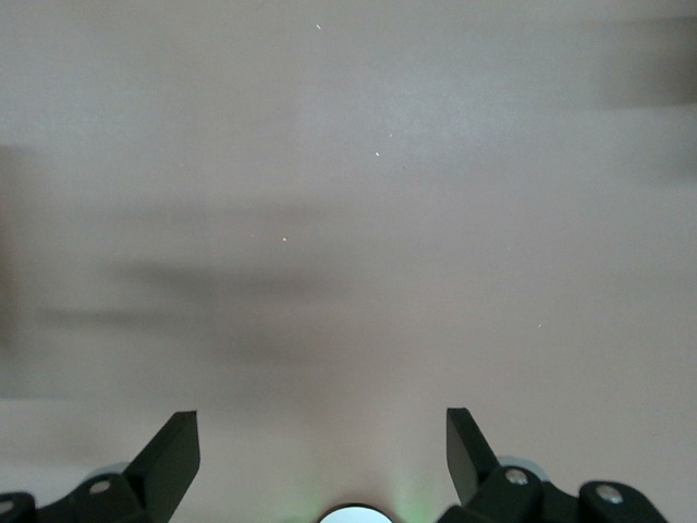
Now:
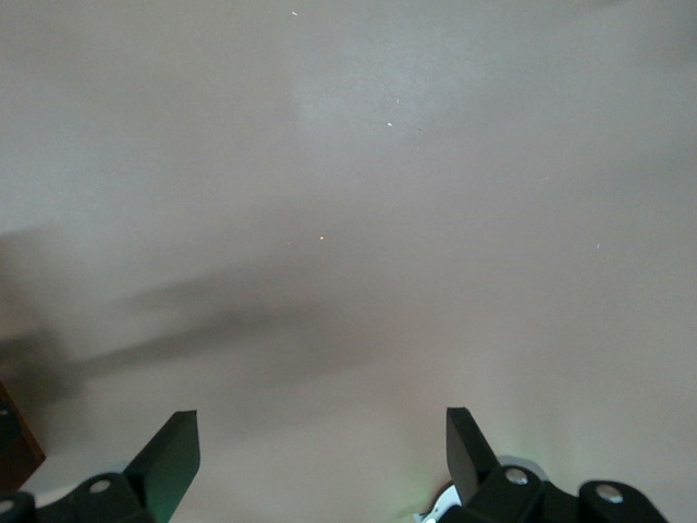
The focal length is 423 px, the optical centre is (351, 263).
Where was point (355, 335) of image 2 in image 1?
[290, 339]
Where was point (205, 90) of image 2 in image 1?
[215, 71]
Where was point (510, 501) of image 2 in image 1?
on the gripper
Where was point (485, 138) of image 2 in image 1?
[461, 194]
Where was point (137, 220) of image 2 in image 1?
[117, 170]
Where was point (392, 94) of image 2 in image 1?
[387, 127]
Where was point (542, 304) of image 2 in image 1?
[473, 364]
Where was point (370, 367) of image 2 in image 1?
[296, 374]
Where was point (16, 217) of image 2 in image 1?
[4, 131]
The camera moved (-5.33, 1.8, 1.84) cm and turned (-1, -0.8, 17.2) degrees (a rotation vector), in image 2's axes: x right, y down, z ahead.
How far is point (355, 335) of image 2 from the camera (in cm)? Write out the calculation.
Match in image 1: (290, 339)
Lens distortion: small
With the camera's turn undone = (290, 339) rotated by (1, 0.8, -17.2) degrees = (320, 345)
Parallax in x = 320 - 355 = -35 px
Pixels from centre = 320 - 351 = -31 px
Depth = (focal length × move right - pixels from centre × move ahead) / parallax = (423 × (-5.33) - (-31) × 1.84) / (-35) = (-2254.59 - (-57.04)) / (-35) = -2197.55 / (-35) = 62.8 cm
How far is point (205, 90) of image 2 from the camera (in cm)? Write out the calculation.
Match in image 1: (215, 71)
Lens distortion: small
With the camera's turn undone = (215, 71) rotated by (1, 0.8, -17.2) degrees = (169, 111)
Parallax in x = 169 - 205 = -36 px
Pixels from centre = 169 - 351 = -182 px
Depth = (focal length × move right - pixels from centre × move ahead) / parallax = (423 × (-5.33) - (-182) × 1.84) / (-36) = (-2254.59 - (-334.88)) / (-36) = -1919.71 / (-36) = 53.3 cm
